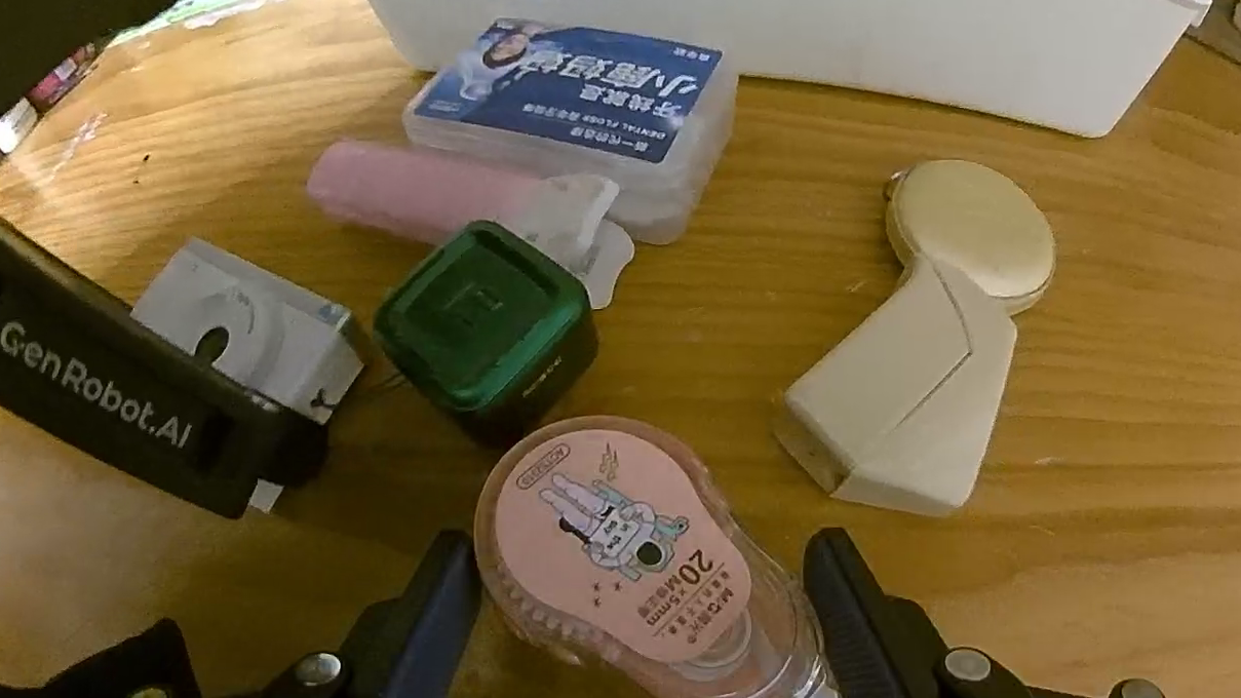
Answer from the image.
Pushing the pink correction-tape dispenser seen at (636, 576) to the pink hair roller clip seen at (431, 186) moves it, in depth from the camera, farther
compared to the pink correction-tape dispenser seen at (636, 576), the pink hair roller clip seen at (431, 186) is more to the left in this shot.
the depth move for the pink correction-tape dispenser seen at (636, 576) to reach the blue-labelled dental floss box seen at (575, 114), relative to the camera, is farther
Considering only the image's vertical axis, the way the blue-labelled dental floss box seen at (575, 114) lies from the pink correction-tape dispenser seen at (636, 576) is up.
